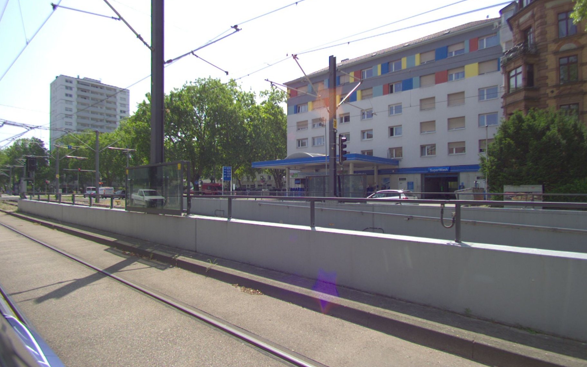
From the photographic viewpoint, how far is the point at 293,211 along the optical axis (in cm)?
1535

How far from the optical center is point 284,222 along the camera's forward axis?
51.4 ft

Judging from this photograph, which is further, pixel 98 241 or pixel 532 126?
pixel 532 126

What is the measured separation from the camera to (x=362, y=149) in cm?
4519

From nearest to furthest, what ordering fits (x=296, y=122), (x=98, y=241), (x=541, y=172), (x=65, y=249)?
(x=65, y=249), (x=98, y=241), (x=541, y=172), (x=296, y=122)

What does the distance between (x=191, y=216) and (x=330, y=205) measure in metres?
8.08

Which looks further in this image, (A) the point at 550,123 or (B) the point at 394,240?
(A) the point at 550,123

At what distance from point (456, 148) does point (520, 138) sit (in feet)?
55.9

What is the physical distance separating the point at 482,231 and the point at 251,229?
394 inches

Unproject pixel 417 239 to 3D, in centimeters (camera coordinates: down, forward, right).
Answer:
(195, 1149, 440)

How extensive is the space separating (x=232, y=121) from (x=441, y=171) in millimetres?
32715

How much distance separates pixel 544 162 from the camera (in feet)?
65.3

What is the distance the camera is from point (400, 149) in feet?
137

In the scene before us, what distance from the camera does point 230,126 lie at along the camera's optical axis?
53291 mm

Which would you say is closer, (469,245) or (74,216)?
(469,245)

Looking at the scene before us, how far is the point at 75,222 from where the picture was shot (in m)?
11.9

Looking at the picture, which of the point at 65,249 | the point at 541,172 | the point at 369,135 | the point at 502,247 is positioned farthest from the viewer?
the point at 369,135

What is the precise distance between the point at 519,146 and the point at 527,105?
631 cm

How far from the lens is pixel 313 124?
51078 millimetres

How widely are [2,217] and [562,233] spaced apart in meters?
24.6

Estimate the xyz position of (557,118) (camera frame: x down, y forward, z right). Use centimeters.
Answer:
(-419, 2166, 1760)

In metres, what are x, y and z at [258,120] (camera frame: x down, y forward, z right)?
(-11.57, 60.34, -6.60)

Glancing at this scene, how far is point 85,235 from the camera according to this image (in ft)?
31.1
